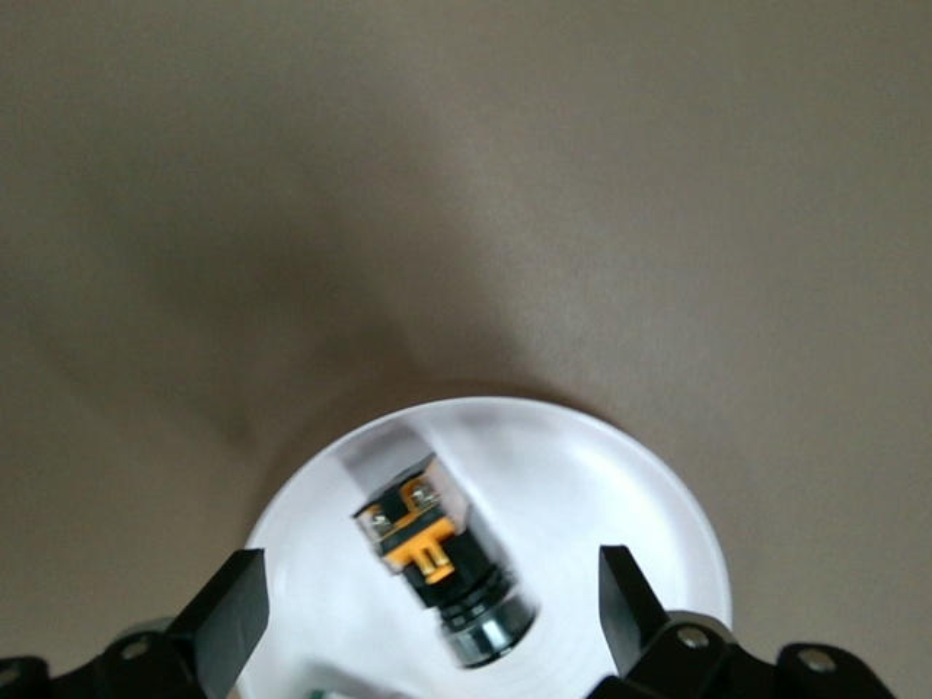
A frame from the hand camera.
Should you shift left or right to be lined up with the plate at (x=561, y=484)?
right
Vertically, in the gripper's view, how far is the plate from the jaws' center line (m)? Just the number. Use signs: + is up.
0.003
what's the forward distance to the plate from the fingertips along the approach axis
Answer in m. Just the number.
0.052
